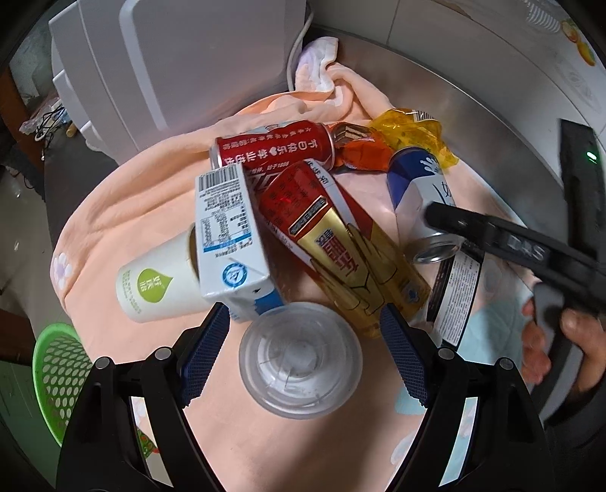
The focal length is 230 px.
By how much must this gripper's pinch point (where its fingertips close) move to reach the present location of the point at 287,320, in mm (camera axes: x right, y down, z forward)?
(-14, 24, 41)

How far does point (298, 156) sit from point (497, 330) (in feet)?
0.971

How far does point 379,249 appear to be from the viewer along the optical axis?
14.7cm

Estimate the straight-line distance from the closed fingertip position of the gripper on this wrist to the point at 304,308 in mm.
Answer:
48

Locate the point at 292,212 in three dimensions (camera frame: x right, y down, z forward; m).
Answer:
(-0.009, -0.022, 0.161)

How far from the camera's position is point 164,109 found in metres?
0.176

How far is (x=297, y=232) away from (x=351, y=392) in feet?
0.417

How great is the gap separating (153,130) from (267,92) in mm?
170

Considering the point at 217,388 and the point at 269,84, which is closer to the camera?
the point at 217,388

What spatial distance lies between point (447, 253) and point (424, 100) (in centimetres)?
21.6

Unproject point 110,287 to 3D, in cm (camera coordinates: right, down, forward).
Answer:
(-20.0, 4.5, 17.4)

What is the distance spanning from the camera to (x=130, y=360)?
0.150 meters

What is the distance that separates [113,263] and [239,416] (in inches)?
7.64

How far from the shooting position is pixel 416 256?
19.0cm

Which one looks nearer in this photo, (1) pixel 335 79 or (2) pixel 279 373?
(2) pixel 279 373

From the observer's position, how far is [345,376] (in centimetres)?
15.7

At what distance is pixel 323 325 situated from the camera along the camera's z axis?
6.81 inches

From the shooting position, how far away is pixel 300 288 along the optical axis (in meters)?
0.198

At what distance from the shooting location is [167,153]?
0.192m

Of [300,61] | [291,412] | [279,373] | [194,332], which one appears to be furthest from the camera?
[300,61]

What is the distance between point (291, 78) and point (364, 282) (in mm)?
301

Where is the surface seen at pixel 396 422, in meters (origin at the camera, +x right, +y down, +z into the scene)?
(0.083, 0.162, 0.153)

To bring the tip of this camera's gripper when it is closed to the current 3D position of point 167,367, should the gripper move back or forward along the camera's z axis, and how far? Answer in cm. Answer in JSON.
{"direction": "back", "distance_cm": 6.8}

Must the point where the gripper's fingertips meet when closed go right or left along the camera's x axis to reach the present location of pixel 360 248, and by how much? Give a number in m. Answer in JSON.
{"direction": "right", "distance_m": 0.035}

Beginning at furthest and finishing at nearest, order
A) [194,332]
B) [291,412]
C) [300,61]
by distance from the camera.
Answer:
[300,61]
[291,412]
[194,332]

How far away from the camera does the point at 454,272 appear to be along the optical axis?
0.197m

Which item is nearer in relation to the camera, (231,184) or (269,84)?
(231,184)
